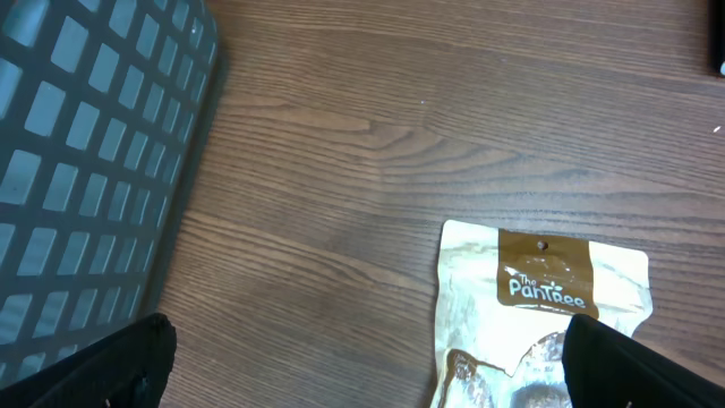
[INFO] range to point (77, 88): 19.8 cm.
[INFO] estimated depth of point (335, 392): 29.7 cm.
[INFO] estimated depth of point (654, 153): 29.6 cm.
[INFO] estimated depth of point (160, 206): 29.2 cm.
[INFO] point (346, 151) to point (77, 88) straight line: 19.6 cm.
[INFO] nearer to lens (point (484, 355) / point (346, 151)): Point (484, 355).
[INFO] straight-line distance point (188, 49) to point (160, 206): 12.7 cm.
